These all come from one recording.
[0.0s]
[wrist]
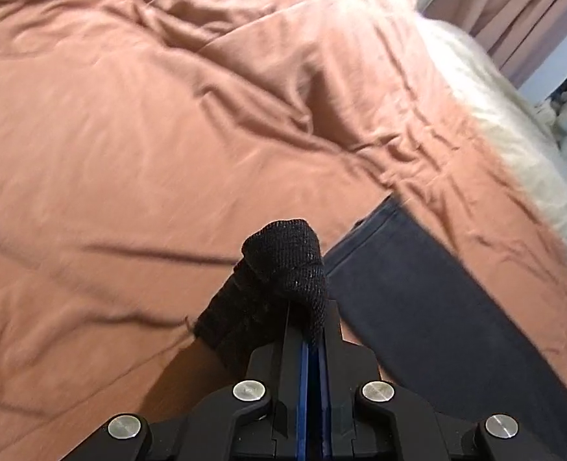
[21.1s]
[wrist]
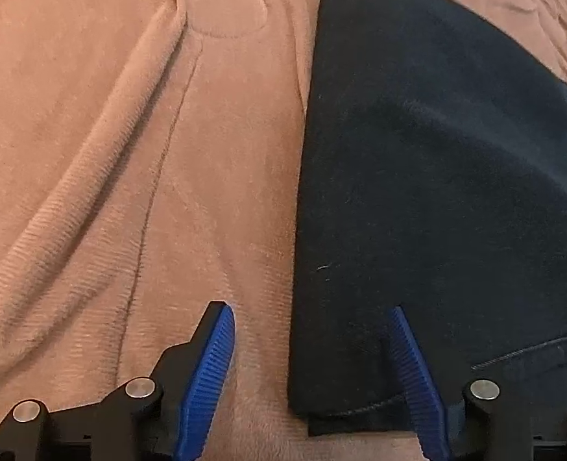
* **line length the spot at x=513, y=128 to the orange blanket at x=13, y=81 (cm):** 26.9
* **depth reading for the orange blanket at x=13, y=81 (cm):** 13.6
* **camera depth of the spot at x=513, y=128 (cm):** 21.0
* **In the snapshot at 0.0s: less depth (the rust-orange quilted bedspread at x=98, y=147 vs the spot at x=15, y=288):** spot at x=15, y=288
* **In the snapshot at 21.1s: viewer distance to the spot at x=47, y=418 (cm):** 6.8
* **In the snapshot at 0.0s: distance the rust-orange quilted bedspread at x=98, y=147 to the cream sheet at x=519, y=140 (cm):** 97.3
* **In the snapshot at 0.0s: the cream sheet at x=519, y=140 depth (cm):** 88.4
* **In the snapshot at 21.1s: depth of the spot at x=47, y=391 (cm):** 11.1
